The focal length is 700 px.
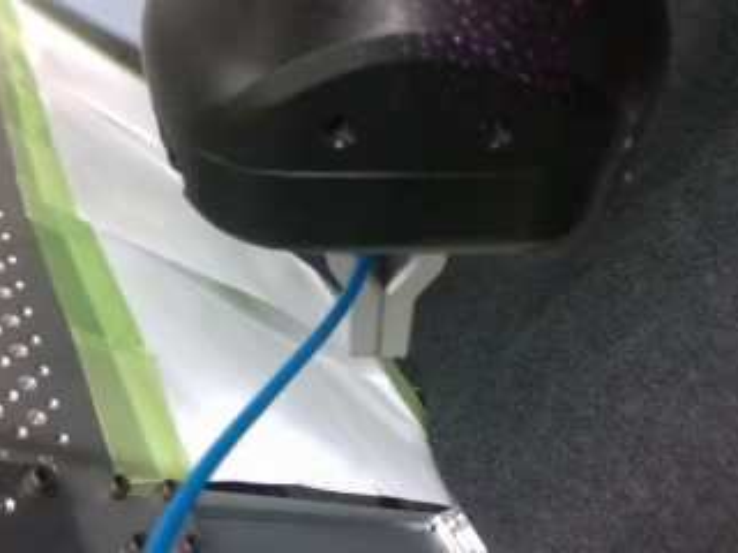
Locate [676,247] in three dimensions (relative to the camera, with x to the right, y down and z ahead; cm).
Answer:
(23.5, -2.2, 55.5)

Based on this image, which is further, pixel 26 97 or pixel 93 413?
pixel 26 97

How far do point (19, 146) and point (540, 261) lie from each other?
18.04 inches

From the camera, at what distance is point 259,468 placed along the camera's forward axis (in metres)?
0.40

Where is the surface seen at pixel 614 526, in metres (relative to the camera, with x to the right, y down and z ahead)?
(0.179, 0.183, 0.520)

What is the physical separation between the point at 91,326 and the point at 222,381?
0.323 ft

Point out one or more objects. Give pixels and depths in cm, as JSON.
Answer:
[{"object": "green tape", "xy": [102, 335], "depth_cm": 37.9}]

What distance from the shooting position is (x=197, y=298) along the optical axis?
513 mm

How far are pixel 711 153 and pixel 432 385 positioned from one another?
33.6 cm

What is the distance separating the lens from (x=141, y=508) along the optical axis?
0.30 metres

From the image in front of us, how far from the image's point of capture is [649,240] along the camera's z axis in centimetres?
57.9

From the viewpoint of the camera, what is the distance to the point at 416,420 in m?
0.70

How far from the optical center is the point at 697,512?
19.68 inches

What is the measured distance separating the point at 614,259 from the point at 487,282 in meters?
0.16

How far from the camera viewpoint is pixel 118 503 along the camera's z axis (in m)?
0.29

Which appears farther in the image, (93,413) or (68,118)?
(68,118)

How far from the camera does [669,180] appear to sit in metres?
0.59

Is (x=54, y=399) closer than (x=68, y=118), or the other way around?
(x=54, y=399)
